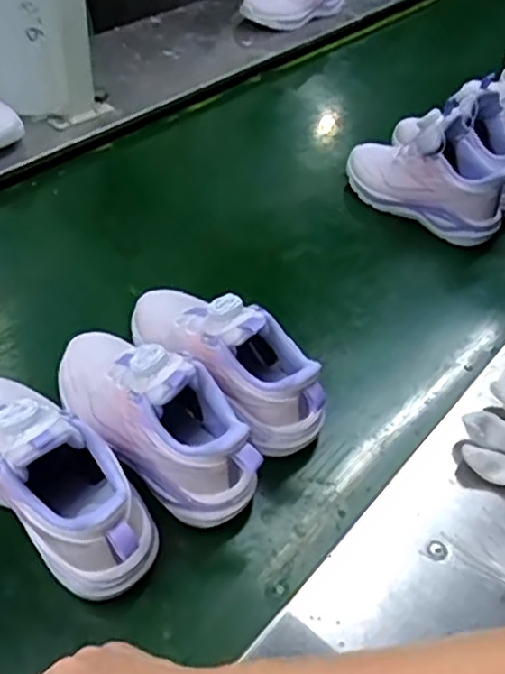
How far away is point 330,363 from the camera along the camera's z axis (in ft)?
2.010

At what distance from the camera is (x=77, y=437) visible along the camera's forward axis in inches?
17.38

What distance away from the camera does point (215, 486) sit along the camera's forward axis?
0.469 meters

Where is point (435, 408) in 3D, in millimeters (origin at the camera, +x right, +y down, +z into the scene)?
(167, 65, 594)

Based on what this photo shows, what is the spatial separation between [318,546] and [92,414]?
0.203 m

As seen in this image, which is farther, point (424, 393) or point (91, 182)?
point (91, 182)

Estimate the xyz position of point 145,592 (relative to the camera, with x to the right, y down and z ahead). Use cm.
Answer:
(-7.5, 18.0, 45.7)

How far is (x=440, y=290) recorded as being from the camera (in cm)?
71.8

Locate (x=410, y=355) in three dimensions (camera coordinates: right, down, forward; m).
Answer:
(0.156, 0.018, 0.639)

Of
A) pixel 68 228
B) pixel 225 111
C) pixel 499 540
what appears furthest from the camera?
pixel 225 111

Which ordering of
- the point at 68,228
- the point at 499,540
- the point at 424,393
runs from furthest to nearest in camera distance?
the point at 68,228, the point at 424,393, the point at 499,540

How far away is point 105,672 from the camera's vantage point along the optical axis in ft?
0.982

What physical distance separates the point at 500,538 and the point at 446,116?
0.473 metres

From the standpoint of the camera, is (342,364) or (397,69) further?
(397,69)

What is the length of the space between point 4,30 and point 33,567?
63.3 cm

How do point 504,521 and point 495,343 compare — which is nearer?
point 504,521

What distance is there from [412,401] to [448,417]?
34 mm

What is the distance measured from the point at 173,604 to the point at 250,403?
0.157 meters

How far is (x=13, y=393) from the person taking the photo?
51.6 centimetres

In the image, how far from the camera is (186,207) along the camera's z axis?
74.8 centimetres

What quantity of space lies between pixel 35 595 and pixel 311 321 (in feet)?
1.125

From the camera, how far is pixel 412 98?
1207 millimetres

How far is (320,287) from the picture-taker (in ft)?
2.179
